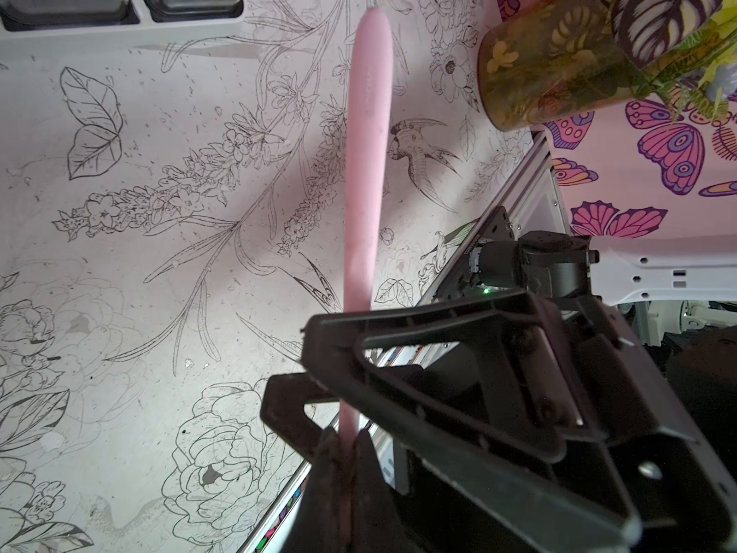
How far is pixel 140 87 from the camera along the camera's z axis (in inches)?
8.19

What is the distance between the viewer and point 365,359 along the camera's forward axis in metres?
0.080

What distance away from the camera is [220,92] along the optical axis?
243 mm

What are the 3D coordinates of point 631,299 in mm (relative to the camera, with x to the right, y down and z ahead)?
(268, 22, 339)

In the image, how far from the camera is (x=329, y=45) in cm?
30.5

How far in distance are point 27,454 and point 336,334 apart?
25.0 cm

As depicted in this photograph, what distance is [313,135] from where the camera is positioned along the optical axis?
11.80 inches

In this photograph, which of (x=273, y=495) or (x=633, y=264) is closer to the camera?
(x=273, y=495)

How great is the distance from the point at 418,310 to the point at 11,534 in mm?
292

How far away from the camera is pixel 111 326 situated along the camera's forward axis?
207 mm

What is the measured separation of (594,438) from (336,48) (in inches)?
13.96

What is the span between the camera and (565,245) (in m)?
0.361

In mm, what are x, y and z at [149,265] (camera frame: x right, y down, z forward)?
(-163, -8, 219)

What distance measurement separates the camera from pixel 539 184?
592 mm

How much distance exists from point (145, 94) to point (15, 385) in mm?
198

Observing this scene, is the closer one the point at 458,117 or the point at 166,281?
the point at 166,281

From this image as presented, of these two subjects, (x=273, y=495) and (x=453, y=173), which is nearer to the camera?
(x=273, y=495)
